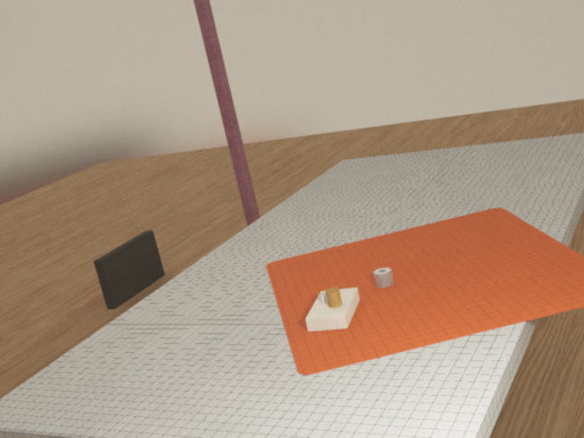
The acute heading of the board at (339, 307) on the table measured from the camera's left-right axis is 75 degrees.
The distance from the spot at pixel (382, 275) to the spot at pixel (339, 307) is 10.8 cm.
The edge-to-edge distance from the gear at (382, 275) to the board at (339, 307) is 4.2 cm.
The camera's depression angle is 15 degrees.
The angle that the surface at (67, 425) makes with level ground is 0 degrees.
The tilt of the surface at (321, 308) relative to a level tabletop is 0 degrees.
